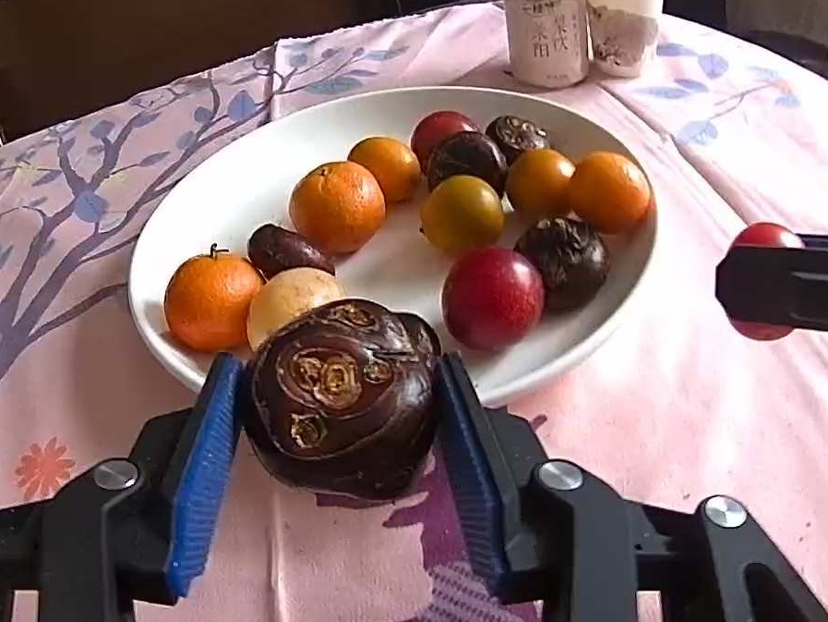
object width the dark wrinkled fruit near (335,406)	0.037 m
the small orange fruit near (335,206) depth	0.265 m
